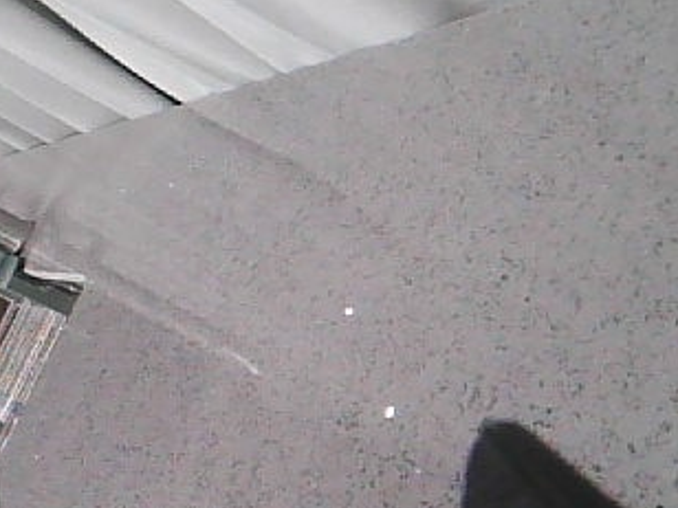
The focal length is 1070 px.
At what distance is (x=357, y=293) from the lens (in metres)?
0.563

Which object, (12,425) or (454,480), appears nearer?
(454,480)

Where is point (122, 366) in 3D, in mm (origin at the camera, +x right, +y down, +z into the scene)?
(-157, 81, 771)

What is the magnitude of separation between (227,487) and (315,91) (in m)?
0.290

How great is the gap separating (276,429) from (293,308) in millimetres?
78

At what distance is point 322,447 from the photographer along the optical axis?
518mm

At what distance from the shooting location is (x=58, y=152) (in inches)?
50.11

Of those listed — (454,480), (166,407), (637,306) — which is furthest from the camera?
(166,407)

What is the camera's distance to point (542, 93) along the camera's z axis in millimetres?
519

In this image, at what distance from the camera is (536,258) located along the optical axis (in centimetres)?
46.3

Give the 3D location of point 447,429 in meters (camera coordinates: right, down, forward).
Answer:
(0.044, 0.072, 0.452)

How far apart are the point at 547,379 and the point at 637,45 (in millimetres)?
158

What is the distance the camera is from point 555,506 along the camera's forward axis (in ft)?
0.316

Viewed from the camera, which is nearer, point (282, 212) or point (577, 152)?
point (577, 152)

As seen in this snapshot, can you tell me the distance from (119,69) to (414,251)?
55.6cm

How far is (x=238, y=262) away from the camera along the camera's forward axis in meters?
0.699

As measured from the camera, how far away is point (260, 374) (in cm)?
60.0

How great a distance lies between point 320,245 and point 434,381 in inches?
6.59

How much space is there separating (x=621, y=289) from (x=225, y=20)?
1.391 feet

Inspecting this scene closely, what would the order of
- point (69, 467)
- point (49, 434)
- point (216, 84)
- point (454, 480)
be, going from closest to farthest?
point (454, 480) → point (69, 467) → point (49, 434) → point (216, 84)

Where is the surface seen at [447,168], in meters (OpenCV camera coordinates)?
(0.055, -0.044, 0.553)

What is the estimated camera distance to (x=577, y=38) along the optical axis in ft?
1.702

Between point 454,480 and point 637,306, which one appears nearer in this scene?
point 637,306
